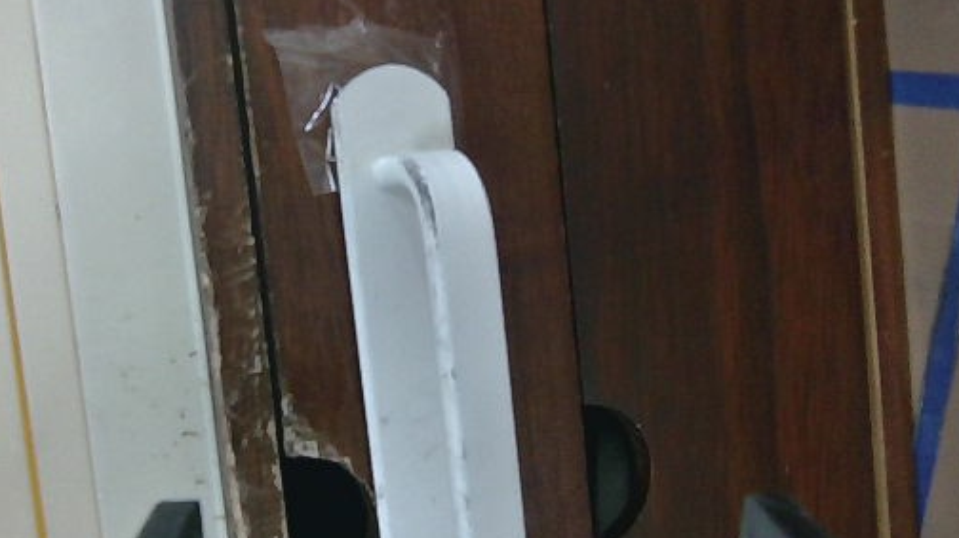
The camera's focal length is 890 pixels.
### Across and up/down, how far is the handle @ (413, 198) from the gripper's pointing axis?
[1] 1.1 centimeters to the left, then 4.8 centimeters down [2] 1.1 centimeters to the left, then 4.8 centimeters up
2

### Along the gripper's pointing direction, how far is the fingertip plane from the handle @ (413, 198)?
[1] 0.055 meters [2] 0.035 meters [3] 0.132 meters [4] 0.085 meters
1

